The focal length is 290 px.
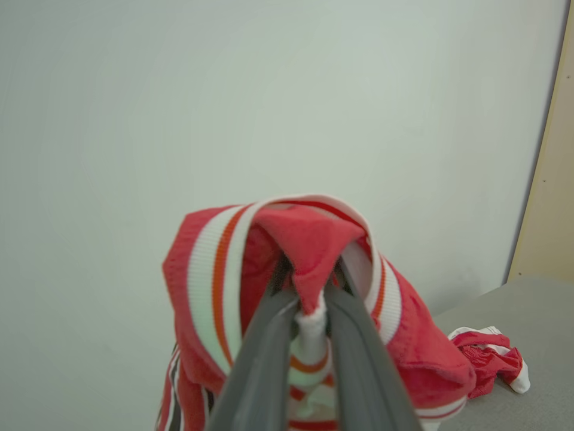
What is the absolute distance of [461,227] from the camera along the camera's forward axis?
1.153 metres

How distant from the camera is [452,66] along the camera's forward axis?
36.62 inches

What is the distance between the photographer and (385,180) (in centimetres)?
86.3

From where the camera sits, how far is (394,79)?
0.802 metres

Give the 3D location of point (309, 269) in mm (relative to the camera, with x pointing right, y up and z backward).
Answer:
(7, -16, -85)

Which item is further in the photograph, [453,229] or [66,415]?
[453,229]

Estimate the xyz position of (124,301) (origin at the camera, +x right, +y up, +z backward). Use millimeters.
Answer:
(-303, -161, -548)

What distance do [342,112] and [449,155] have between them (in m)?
0.531

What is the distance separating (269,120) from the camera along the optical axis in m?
0.634

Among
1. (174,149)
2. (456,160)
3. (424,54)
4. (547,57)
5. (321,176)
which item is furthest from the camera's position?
(547,57)

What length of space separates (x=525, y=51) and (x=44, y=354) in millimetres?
1849

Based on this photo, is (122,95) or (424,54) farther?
(424,54)

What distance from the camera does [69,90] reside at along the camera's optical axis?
0.452 m

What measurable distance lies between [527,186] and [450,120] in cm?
88.2

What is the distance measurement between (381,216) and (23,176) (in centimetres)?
81.9

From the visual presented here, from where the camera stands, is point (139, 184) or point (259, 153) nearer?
point (139, 184)

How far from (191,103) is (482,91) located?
106.6cm

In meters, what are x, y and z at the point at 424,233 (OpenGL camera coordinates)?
(0.502, -0.064, -1.026)

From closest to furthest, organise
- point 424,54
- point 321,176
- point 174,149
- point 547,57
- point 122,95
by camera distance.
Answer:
point 122,95, point 174,149, point 321,176, point 424,54, point 547,57

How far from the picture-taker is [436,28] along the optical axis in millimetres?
849

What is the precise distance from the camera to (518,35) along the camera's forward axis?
112.1 centimetres

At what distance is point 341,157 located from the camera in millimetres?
756

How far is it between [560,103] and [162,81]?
167.2 cm
